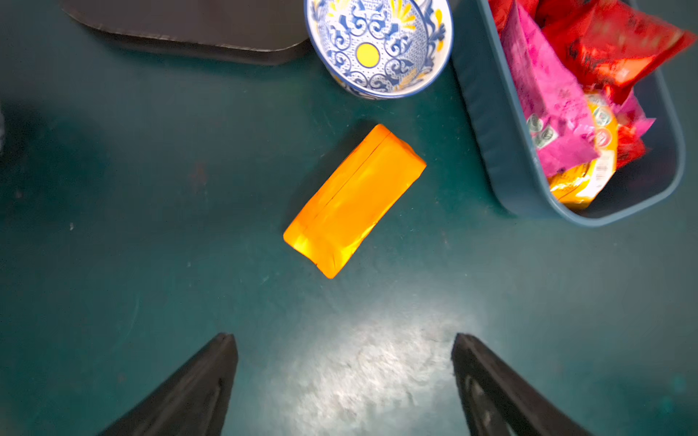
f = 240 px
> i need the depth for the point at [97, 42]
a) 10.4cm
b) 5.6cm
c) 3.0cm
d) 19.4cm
d
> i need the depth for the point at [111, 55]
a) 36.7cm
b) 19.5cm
b
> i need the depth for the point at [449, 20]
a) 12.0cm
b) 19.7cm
b
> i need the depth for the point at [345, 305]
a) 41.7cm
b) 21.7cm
b
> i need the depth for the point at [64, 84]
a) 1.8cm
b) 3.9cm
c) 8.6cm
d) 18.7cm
d
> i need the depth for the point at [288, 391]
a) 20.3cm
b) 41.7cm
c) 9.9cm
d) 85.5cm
a
